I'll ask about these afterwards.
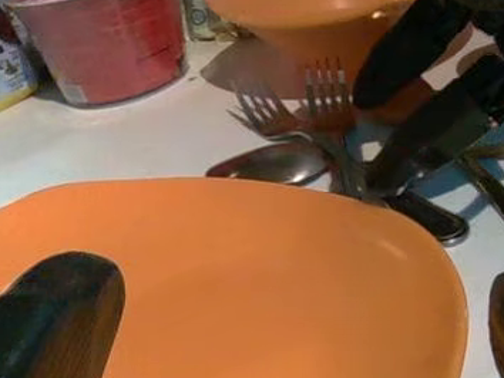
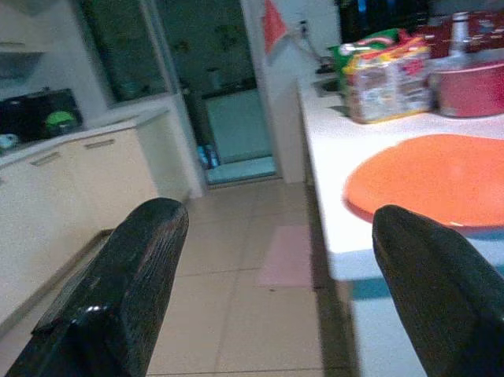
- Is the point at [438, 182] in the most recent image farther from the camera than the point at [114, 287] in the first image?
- yes
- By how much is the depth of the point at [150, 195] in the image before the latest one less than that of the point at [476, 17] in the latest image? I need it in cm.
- 29.8 cm
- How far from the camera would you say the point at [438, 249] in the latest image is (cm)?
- 7.1 cm
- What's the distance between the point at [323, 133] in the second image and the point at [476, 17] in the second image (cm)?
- 33.5 cm
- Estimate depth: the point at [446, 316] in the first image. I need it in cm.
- 17.8 cm
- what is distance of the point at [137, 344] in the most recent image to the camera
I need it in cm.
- 6.6 cm
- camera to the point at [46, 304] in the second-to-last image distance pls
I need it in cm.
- 7.6 cm
